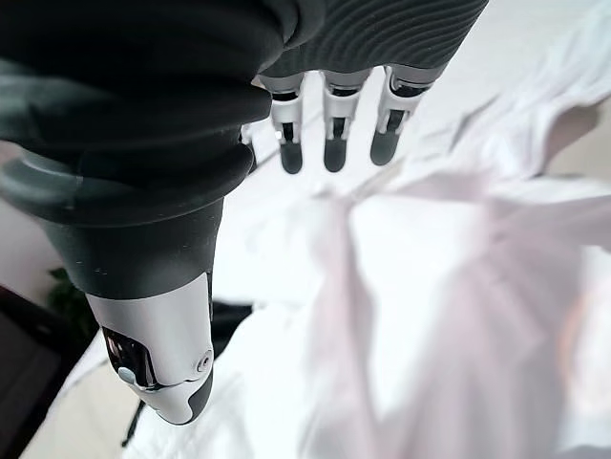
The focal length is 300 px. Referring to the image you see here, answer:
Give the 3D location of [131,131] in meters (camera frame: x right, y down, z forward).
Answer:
(-0.023, -0.016, 0.044)

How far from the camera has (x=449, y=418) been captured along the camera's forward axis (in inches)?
6.28

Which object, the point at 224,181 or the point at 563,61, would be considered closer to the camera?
the point at 224,181

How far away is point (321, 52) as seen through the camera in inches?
3.12

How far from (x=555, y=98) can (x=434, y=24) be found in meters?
0.275

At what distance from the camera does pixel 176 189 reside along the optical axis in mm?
53

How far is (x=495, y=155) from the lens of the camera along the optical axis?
0.814 feet

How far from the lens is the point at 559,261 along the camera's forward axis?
0.557 ft

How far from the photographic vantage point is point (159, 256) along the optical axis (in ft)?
0.202

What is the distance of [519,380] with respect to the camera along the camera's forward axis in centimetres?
15.1

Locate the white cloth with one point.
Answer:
[431,286]

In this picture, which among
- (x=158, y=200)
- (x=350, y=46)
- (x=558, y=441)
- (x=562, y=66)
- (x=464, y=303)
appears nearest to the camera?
(x=158, y=200)

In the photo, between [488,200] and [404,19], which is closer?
[404,19]

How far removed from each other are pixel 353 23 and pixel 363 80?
5.4 centimetres

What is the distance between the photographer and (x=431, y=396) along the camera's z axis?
169 mm

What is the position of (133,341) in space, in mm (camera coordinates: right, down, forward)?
(-39, 23, 73)

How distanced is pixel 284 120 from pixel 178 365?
113 millimetres

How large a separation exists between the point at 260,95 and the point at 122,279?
4.8 centimetres
